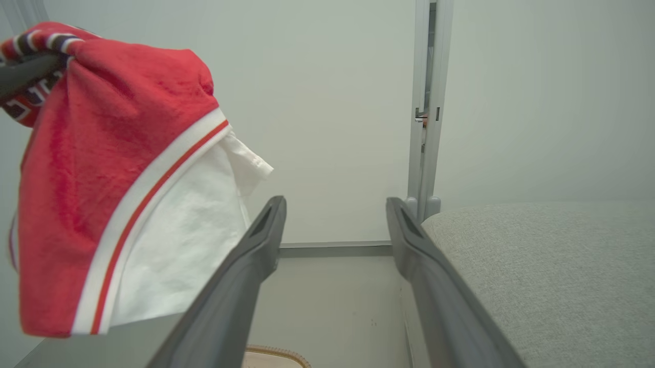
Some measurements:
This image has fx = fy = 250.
Please give distance of point (64, 177) from point (400, 150). Answer in inches. Return JSON.

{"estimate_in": 26.4}

Can you tell how far point (275, 308) is from the camera? Answer in inches. Return JSON.

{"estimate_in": 27.8}

Please report the distance between the lens and point (64, 177). Answer in inches. Return JSON.

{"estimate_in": 5.4}

Please identify which of point (400, 150) and point (149, 257) is nearest the camera. Return JSON.

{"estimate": "point (149, 257)"}

does point (84, 65) sit closer to the lens than point (500, 182) does
Return JSON.

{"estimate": true}

What distance is point (584, 165) from the camera at? Answer in inches. Return JSON.

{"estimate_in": 26.3}

